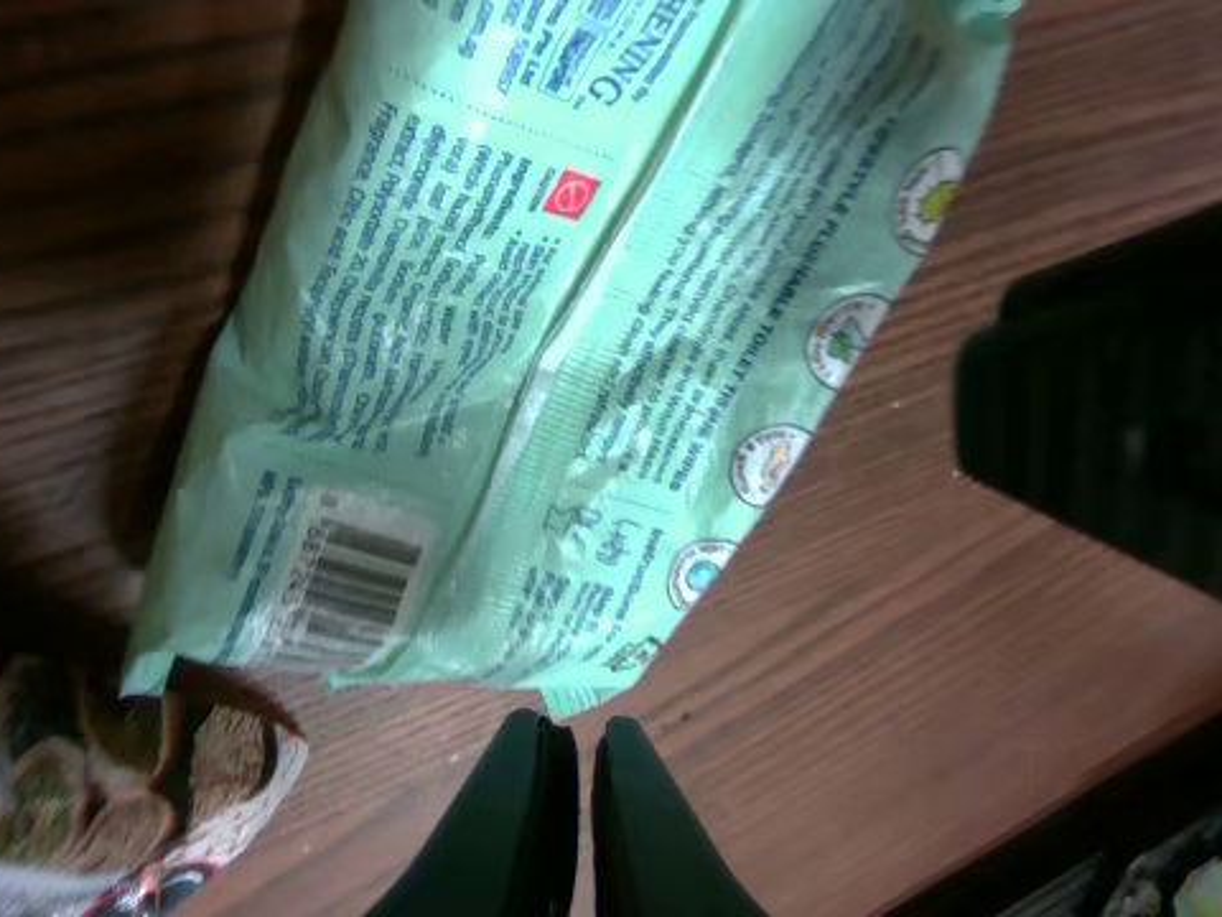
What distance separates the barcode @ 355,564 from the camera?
9.8 cm, roughly.
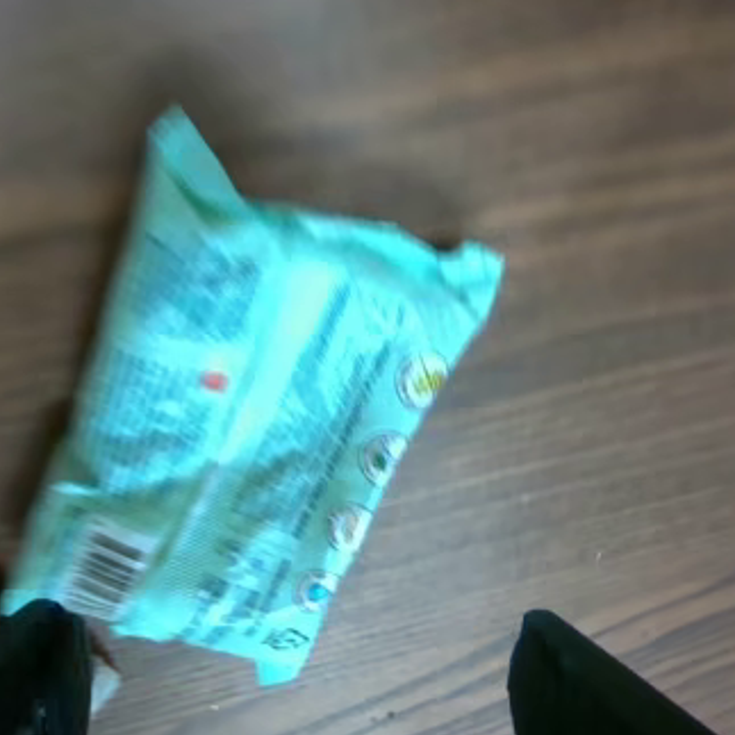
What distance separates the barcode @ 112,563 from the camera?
17.0 cm, roughly.
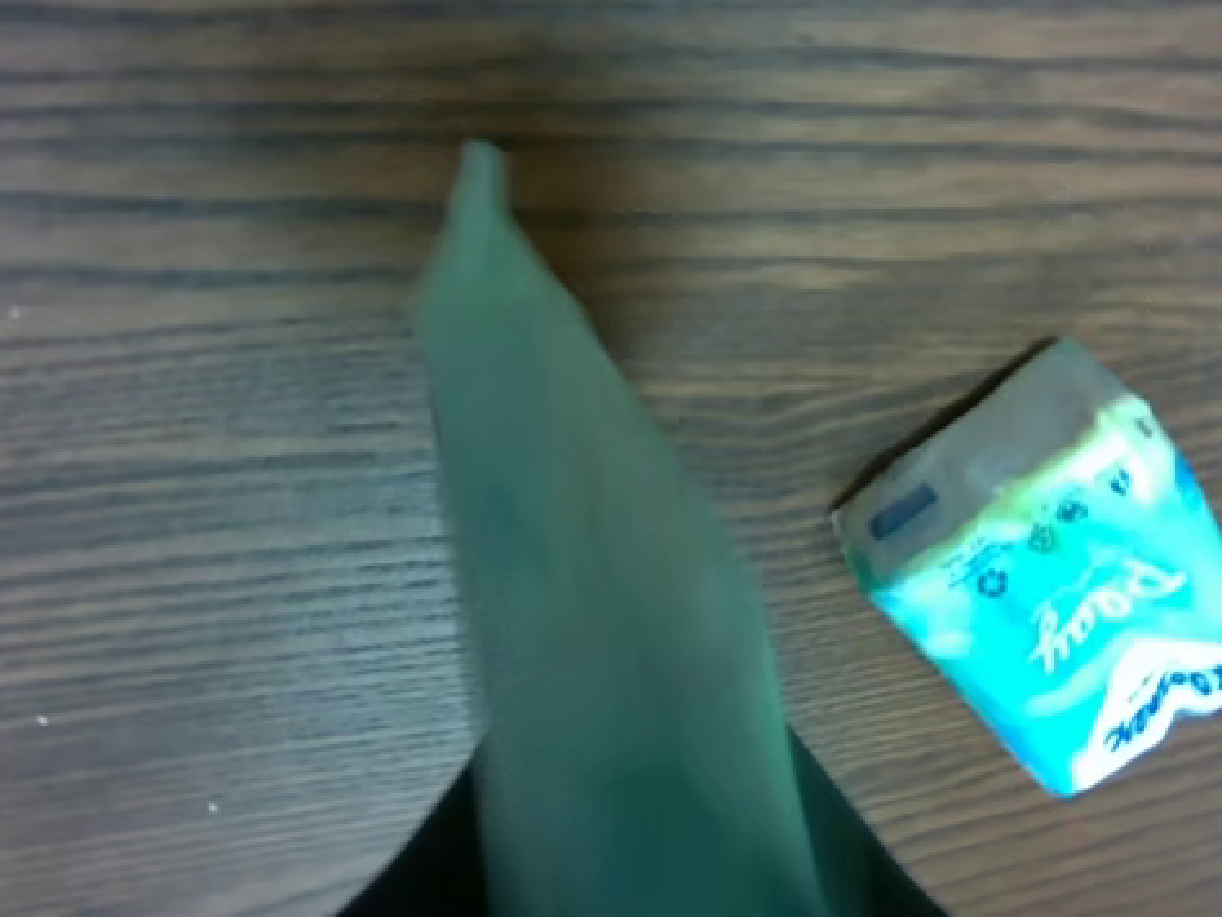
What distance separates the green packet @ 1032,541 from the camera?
13.3 cm, roughly.
